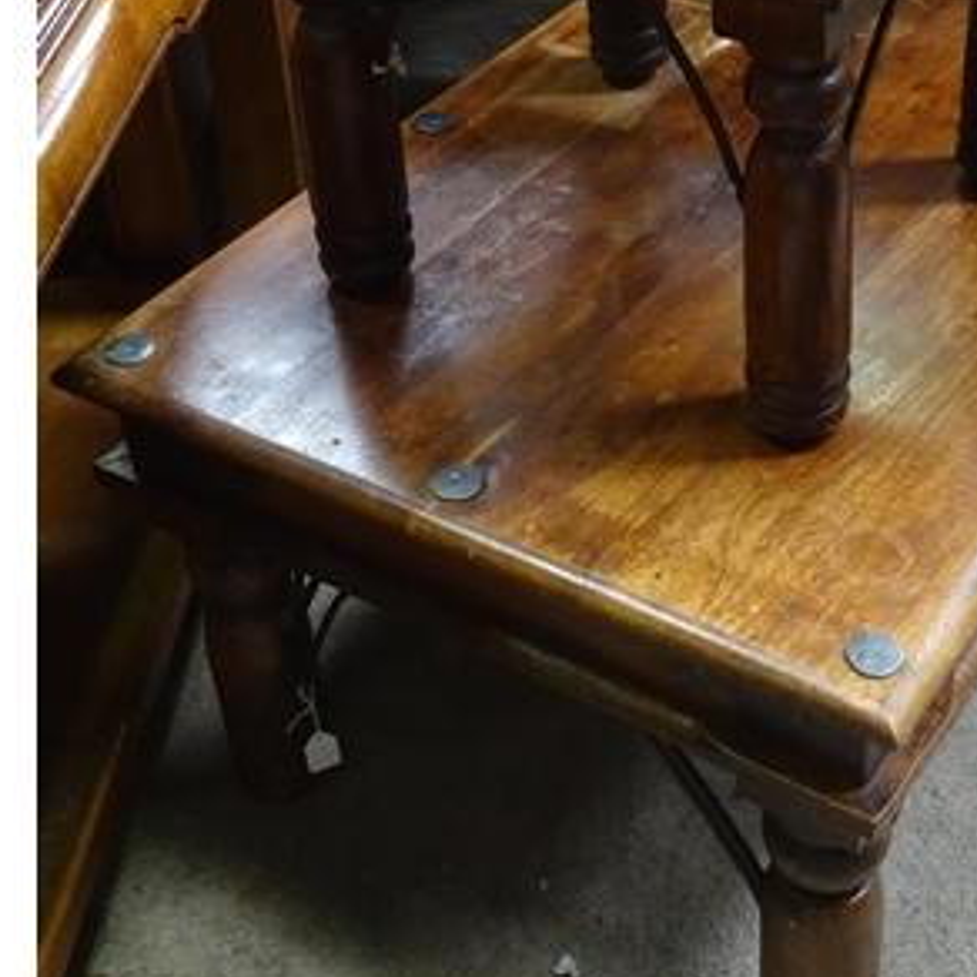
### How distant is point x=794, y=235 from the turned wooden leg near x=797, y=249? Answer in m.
0.01 metres

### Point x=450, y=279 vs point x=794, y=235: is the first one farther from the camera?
yep

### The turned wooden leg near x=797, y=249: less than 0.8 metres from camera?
nope

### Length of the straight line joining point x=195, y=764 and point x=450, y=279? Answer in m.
0.44 metres

